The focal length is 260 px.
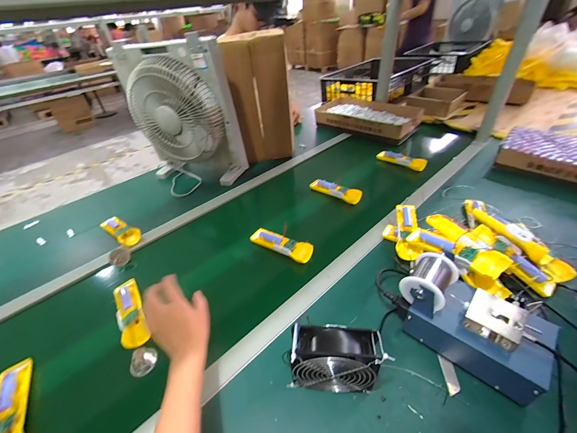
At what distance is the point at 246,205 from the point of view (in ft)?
3.301

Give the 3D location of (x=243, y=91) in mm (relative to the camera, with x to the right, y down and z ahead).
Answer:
(-145, -397, 839)

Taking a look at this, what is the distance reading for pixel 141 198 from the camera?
3.135ft

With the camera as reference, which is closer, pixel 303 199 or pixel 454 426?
pixel 454 426

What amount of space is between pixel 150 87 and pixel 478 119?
3.780 ft

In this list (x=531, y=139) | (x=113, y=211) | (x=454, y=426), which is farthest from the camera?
(x=113, y=211)

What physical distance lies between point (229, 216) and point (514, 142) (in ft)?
3.169

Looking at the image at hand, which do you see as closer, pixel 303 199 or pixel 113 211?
pixel 113 211

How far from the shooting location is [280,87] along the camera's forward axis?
838 millimetres

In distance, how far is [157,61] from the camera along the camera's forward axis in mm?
740

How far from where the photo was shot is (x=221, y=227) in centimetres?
106.1

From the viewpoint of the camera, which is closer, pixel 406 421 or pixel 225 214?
pixel 406 421

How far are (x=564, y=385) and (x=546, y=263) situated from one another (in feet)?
0.734

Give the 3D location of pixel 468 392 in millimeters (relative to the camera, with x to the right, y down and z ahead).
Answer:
(267, 262, 395)

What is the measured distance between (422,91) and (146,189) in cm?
134.6

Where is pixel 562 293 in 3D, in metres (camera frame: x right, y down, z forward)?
(0.499, 0.141, 0.485)

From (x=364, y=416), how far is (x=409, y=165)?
74.1 centimetres

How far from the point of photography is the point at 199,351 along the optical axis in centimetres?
40.5

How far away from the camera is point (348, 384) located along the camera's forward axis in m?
0.383

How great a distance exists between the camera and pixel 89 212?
875 mm

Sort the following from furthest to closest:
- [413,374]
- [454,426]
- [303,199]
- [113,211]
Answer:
[303,199] > [113,211] > [413,374] > [454,426]

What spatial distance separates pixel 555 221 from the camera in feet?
2.061

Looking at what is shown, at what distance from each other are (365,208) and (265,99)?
634 millimetres
